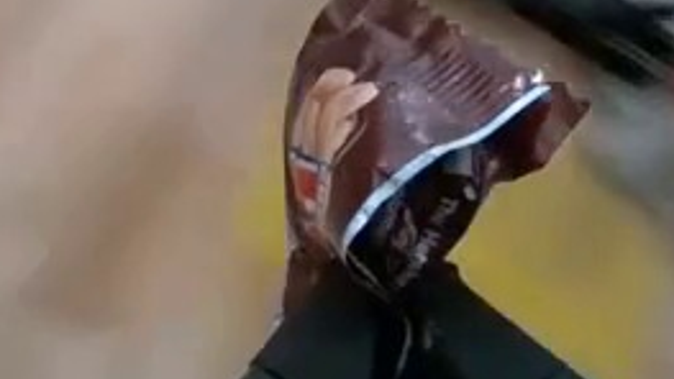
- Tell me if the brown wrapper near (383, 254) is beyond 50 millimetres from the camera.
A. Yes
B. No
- A. Yes
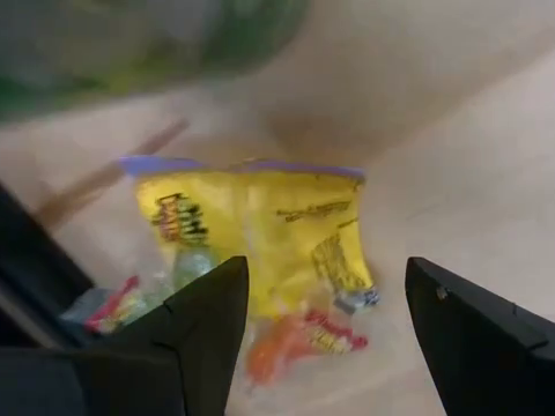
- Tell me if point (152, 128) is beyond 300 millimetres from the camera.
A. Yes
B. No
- B. No
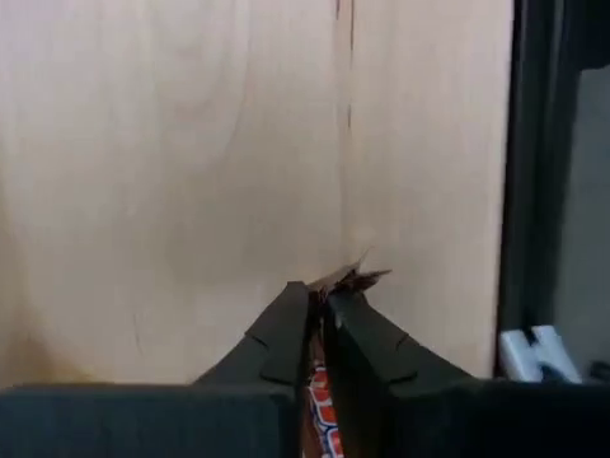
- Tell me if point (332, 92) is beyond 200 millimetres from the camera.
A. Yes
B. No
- B. No
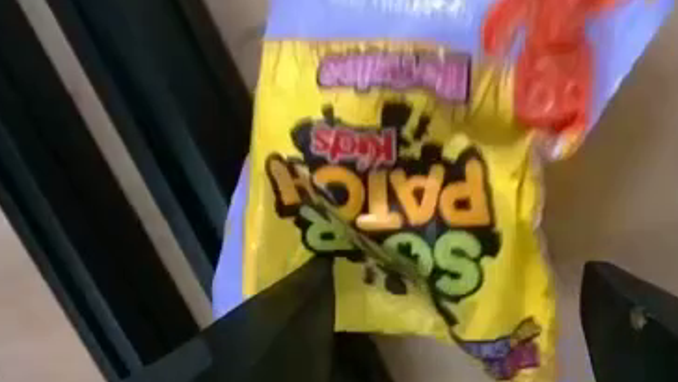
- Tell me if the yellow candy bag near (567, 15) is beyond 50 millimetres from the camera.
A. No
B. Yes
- B. Yes
